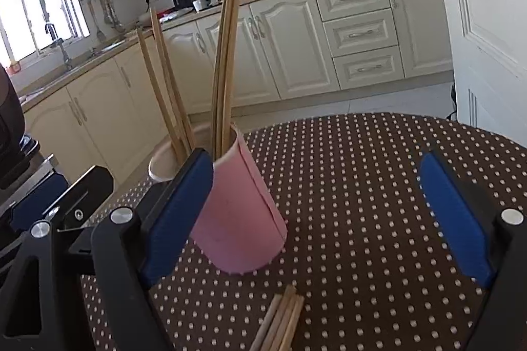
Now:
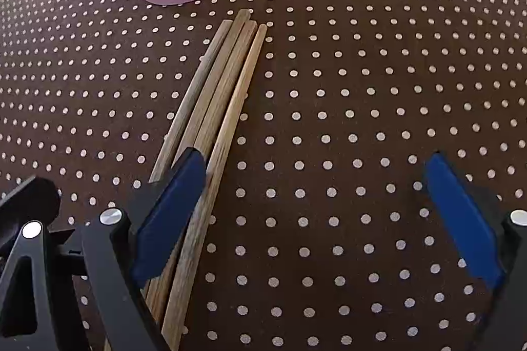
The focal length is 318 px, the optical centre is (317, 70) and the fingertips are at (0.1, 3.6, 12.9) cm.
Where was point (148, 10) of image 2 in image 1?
[218, 276]
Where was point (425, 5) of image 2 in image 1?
[435, 258]
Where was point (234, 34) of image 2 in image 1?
[281, 306]
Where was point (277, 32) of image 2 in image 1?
[314, 302]
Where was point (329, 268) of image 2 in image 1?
out of view
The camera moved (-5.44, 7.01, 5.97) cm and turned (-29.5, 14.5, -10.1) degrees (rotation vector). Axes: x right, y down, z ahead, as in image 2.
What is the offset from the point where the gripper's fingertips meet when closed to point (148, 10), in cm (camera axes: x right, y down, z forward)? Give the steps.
In image 1: (218, 276)
Lens distortion: too large to triangulate
Depth by eye: about 18.3 cm
Right of the camera: about -11.0 cm
Down from the camera: about -3.9 cm
Offset = (right, down, depth) - fingertips = (-11.0, -3.9, 18.3) - (0.1, 3.6, 12.9) = (-11.1, -7.5, 5.4) cm
Between the fingers? no
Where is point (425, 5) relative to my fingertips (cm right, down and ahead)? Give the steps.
In image 1: (435, 258)
Lens distortion: too large to triangulate
Depth by eye: about 19.1 cm
Right of the camera: about 6.8 cm
Down from the camera: about -4.2 cm
Offset = (right, down, depth) - fingertips = (6.8, -4.2, 19.1) - (0.1, 3.6, 12.9) = (6.7, -7.8, 6.2) cm
Between the fingers? no
